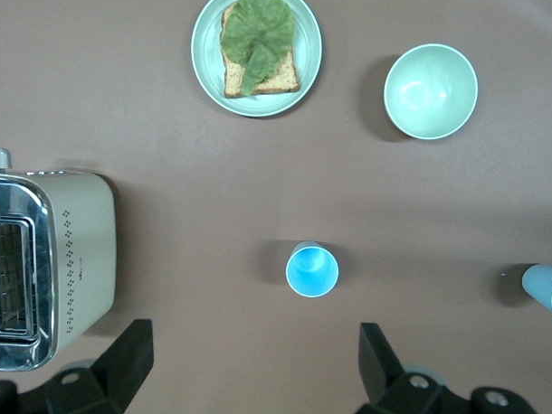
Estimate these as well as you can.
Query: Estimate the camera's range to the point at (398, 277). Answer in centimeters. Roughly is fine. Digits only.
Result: 60
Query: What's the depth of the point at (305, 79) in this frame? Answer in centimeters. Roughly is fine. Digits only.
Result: 55
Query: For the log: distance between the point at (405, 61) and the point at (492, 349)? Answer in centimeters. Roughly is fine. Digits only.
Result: 51
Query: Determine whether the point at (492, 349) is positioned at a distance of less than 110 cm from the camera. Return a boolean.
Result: true
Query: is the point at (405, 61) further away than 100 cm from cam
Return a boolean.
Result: false
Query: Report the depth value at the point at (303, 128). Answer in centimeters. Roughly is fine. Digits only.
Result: 57
